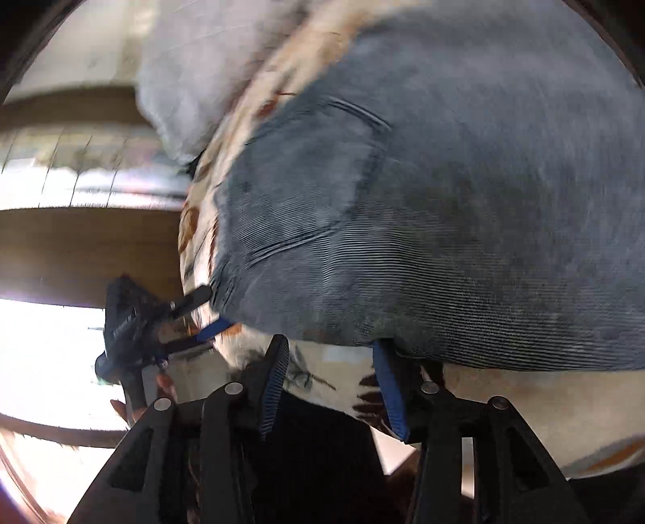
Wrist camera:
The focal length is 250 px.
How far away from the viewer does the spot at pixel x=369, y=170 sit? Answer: 5.1 inches
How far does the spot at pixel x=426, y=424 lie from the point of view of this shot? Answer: 2.5 inches
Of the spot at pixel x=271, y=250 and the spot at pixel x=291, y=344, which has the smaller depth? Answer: the spot at pixel x=271, y=250
